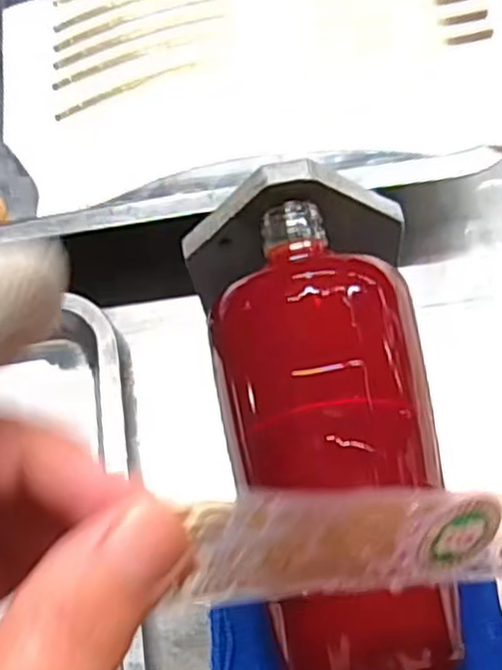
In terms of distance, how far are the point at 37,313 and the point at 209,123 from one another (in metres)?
0.306

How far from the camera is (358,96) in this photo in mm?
401

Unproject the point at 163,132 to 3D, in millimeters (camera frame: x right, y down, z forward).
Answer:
(-47, -105, 412)

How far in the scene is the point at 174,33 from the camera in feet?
1.421

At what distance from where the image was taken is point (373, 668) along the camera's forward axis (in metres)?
0.248

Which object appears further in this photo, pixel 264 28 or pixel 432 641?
pixel 264 28

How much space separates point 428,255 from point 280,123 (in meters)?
0.109

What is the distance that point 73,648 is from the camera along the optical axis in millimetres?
109

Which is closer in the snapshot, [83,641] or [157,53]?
[83,641]

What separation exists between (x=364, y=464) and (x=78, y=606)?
157 mm

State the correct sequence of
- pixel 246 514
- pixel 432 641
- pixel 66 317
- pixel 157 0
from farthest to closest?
pixel 157 0 > pixel 66 317 > pixel 432 641 > pixel 246 514

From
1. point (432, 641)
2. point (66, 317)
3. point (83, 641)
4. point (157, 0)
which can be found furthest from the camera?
point (157, 0)

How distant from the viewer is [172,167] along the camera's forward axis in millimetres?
403

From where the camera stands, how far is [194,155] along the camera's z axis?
0.405 m

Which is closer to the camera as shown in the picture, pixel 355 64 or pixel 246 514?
pixel 246 514

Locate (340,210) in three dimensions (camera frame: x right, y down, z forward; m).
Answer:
(0.040, -0.051, 0.319)

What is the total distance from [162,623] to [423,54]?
326 millimetres

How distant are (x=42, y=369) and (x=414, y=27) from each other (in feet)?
0.892

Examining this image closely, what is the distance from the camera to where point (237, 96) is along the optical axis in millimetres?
414

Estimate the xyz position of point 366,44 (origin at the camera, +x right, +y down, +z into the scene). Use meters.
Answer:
(0.063, -0.150, 0.409)

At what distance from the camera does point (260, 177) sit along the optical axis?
0.291m

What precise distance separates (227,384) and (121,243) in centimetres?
15.5

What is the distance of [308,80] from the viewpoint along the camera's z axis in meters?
0.410
